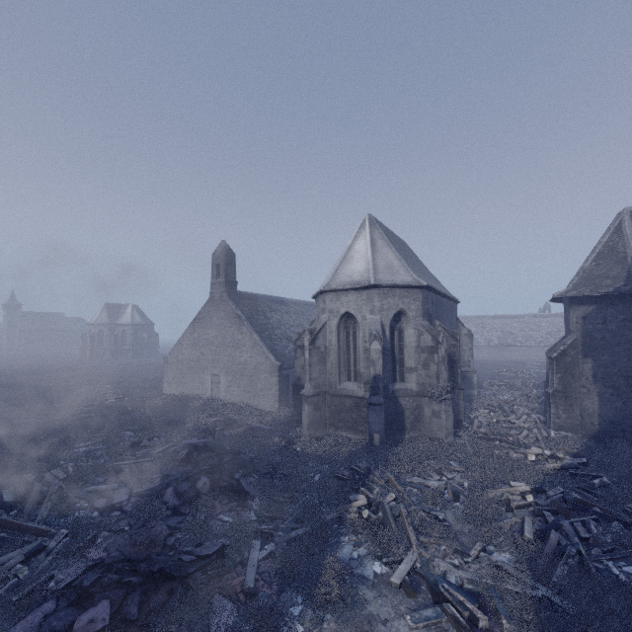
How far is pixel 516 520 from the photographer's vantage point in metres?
8.71

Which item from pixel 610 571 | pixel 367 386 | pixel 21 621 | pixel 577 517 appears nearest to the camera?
pixel 21 621

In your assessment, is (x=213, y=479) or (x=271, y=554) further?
(x=213, y=479)

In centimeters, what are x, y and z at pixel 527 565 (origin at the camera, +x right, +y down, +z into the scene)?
(479, 564, 714)

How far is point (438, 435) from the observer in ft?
47.7

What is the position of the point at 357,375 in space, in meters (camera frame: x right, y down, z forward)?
(2.08, 2.97, 15.69)

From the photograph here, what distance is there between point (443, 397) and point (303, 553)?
30.2 feet

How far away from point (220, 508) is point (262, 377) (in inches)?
522

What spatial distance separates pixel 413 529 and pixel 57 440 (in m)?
17.4

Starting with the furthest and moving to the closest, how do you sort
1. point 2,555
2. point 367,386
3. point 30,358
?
point 30,358, point 367,386, point 2,555

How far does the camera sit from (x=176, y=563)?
6566 mm

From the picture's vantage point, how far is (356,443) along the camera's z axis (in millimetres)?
13891

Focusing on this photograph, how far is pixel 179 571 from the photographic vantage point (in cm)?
632

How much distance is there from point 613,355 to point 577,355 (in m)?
1.60

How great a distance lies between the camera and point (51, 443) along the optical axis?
14.2 meters

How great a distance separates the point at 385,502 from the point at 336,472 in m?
2.57

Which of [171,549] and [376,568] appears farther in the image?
[171,549]

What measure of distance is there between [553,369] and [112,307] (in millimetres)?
78211

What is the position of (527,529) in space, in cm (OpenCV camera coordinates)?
(526, 531, 785)

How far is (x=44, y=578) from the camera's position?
21.2 feet

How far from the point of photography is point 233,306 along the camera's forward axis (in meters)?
24.9

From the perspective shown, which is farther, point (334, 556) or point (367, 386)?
point (367, 386)

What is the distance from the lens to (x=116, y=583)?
5879mm
